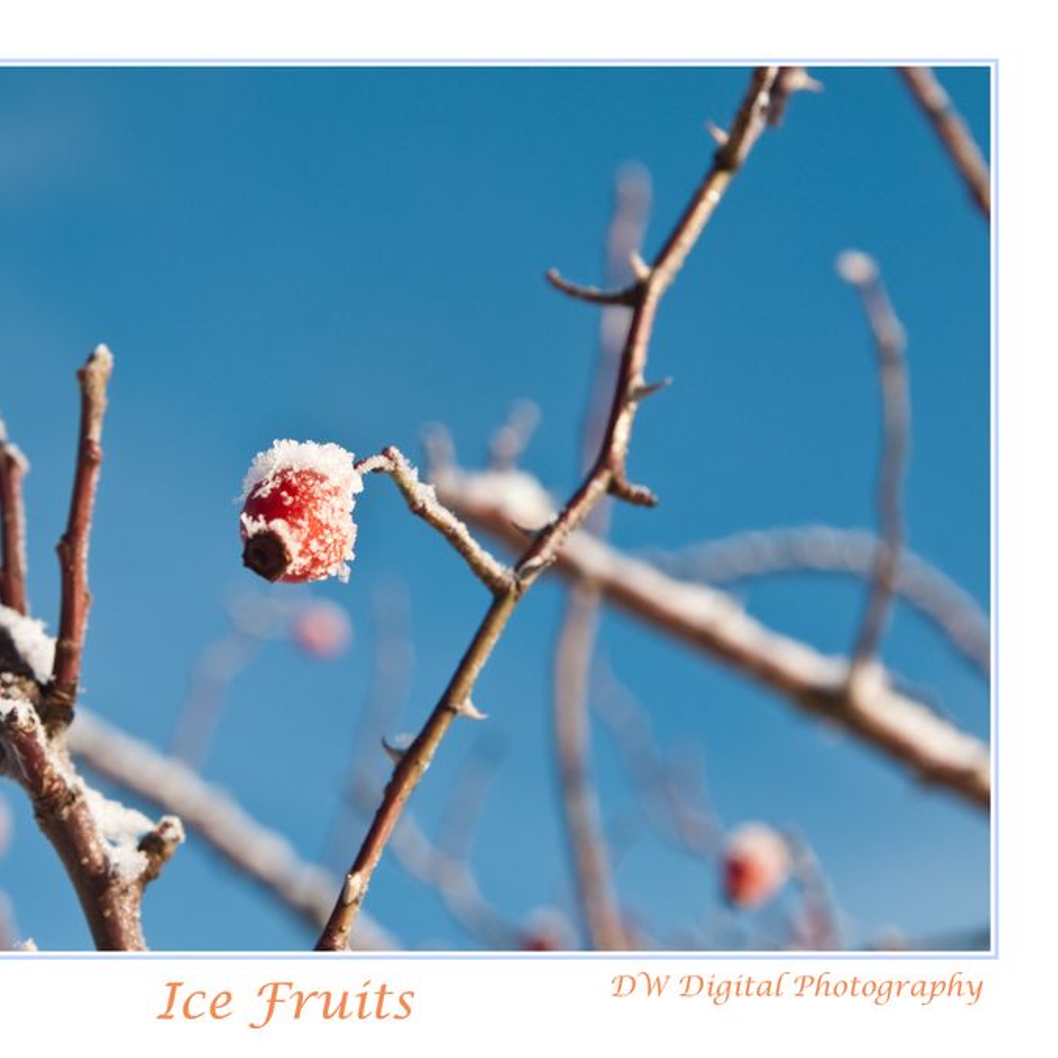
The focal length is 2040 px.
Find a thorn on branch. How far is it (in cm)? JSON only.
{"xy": [596, 292], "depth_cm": 20.4}
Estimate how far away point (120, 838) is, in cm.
18.4
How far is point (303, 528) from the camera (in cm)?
17.6
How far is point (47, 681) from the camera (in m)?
0.188
